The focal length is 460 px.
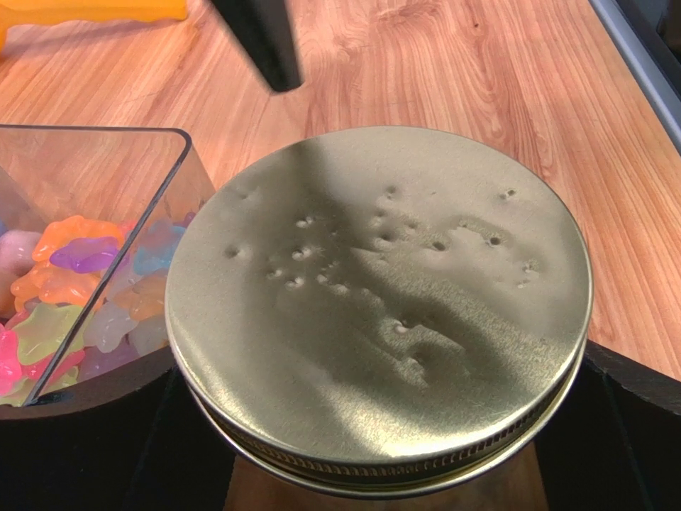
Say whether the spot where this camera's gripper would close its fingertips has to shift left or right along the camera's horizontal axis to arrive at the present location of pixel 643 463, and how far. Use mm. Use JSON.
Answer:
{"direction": "right", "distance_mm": 34}

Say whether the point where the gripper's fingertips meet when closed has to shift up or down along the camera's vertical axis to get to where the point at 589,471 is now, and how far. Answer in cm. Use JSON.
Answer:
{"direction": "down", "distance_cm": 2.5}

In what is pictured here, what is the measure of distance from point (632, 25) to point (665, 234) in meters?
0.156

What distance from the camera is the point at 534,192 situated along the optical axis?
0.092 m

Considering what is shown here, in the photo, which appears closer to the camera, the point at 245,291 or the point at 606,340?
the point at 245,291

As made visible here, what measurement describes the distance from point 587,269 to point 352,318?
4.4 centimetres

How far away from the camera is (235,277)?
0.088 m

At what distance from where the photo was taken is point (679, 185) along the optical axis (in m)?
0.172

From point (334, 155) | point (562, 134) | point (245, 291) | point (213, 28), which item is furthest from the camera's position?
point (213, 28)

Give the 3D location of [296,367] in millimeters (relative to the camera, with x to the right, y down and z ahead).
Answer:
(-7, 18, 76)

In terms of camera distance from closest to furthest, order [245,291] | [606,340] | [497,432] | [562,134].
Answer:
1. [497,432]
2. [245,291]
3. [606,340]
4. [562,134]

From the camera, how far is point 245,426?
71 mm

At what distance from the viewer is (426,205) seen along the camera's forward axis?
0.093 meters

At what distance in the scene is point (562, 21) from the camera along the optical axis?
26.2cm

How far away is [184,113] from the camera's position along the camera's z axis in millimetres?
263

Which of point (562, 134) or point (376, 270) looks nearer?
point (376, 270)

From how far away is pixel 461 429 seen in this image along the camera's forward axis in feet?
0.216

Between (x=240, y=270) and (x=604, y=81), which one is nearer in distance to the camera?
(x=240, y=270)

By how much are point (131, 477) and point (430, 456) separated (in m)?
0.050

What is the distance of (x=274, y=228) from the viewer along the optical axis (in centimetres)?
9.5

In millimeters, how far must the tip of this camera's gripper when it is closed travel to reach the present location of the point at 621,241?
94

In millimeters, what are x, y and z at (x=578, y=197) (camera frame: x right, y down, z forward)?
(96, -24, 177)

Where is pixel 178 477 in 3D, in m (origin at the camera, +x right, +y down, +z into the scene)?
(-0.033, 0.045, 0.096)

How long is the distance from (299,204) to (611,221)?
132 millimetres

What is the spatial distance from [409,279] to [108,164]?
0.405 feet

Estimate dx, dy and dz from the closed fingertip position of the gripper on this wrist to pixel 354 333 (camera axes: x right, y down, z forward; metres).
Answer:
(-0.013, -0.007, -0.070)

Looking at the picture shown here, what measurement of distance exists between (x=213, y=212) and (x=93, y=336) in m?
0.086
